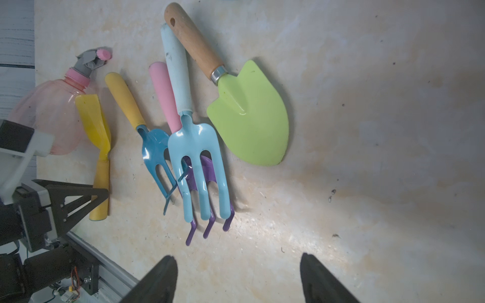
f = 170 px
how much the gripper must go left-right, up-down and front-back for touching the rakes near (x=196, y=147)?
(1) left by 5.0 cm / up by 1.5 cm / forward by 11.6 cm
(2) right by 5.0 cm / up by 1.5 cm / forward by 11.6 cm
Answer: 1
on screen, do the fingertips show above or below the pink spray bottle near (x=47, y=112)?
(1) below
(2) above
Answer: 1
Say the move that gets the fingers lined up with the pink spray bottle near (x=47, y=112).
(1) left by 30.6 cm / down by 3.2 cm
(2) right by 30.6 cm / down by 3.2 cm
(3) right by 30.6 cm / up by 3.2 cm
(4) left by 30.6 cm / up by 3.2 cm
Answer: 4
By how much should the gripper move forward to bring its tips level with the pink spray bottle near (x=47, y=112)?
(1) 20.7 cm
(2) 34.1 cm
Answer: 1
